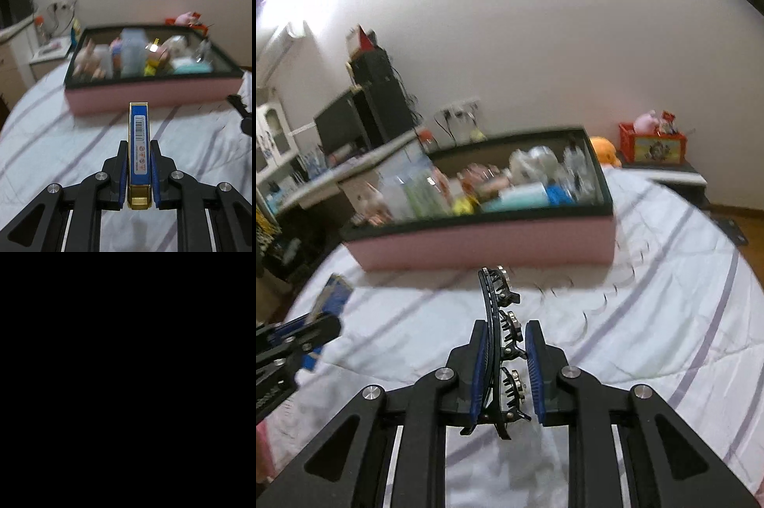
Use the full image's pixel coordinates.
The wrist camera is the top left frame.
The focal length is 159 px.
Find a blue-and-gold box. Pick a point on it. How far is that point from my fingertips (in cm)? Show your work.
Where the fingertips would meet: pixel (136, 145), depth ≈ 13.1 cm
Blue-and-gold box: pixel (138, 141), depth ≈ 10.8 cm
Ahead = object depth - fingertip depth = 10.8 - 13.1 = -2.3 cm
Right of the fingertips ≈ 0.2 cm
Down from the fingertips ≈ -0.9 cm
Total distance = sqrt(ahead^2 + right^2 + down^2) = sqrt((-2.3)^2 + 0.2^2 + (-0.9)^2) = 2.5 cm
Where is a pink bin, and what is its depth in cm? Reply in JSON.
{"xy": [153, 94], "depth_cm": 21.3}
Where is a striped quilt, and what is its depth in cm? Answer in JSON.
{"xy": [79, 151], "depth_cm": 17.4}
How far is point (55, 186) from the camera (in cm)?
6.4
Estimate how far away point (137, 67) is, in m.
0.201
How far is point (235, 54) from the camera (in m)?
1.572
